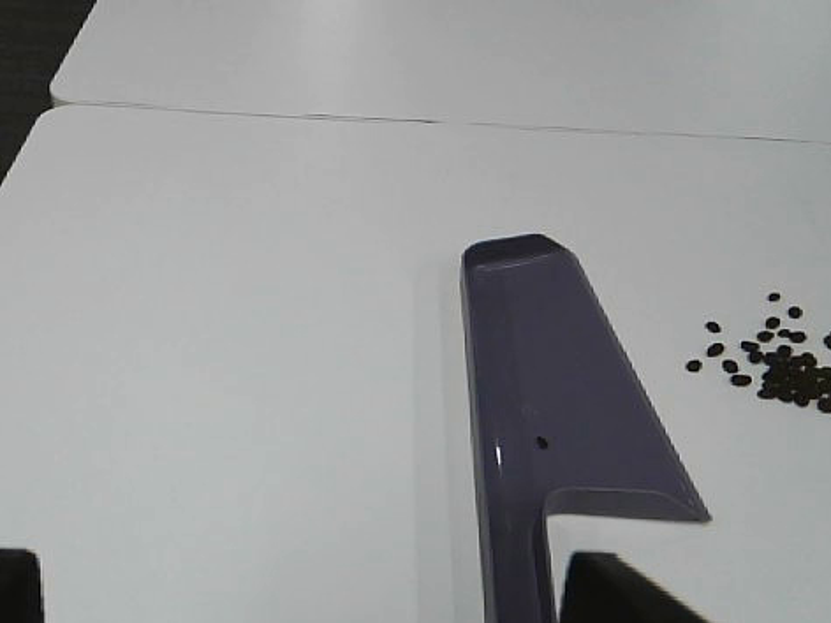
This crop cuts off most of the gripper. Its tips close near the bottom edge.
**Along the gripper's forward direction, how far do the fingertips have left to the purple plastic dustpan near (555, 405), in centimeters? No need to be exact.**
34 cm more.

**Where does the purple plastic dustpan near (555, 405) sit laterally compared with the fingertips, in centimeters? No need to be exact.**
Roughly 14 cm to the right.

